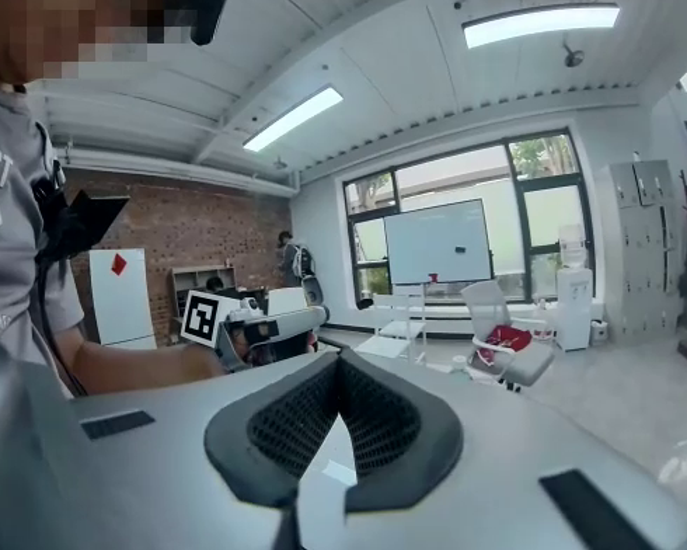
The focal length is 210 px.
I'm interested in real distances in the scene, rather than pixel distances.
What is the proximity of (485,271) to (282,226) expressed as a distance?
10.832ft

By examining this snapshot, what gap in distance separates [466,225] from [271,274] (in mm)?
3020

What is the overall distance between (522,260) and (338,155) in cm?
306.5

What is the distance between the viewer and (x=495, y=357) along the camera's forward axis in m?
1.145

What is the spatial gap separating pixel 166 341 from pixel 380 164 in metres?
3.853

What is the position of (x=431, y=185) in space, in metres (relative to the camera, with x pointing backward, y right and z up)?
(-2.775, 1.279, 1.261)

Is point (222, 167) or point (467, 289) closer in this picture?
point (467, 289)

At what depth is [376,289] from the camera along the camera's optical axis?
3.490 metres

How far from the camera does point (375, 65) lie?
1319mm

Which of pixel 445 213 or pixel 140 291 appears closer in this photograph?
pixel 140 291

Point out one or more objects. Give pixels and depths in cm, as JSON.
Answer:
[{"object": "brick wall", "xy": [154, 240], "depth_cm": 204.1}, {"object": "whiteboard", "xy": [439, 243], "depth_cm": 228.6}]

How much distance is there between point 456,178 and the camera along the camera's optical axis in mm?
2570

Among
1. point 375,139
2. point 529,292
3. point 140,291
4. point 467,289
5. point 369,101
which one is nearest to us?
point 467,289

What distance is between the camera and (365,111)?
2015 millimetres

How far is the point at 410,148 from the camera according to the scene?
258.4cm

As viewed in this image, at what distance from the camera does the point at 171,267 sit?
222.8cm

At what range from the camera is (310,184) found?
11.914 feet

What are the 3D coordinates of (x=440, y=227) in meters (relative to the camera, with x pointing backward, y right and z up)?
(-2.249, 1.109, 0.514)
